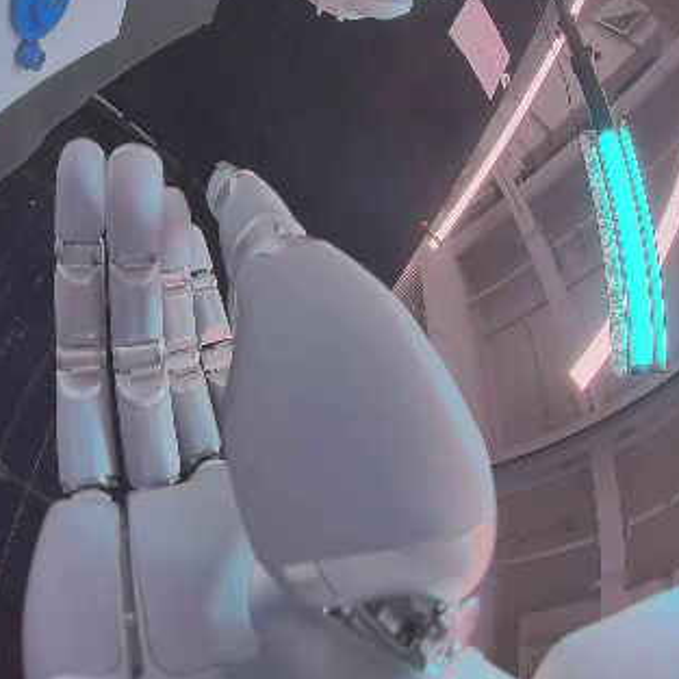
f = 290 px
<question>Camera-to-pixel 504,215 range, in m?</question>
<answer>about 2.67 meters</answer>
<question>Which has more distance from the camera: pixel 150,22 or pixel 378,135?</question>
<answer>pixel 378,135</answer>
<question>i need the depth for pixel 478,324
Use m.</question>
<answer>about 2.94 meters</answer>
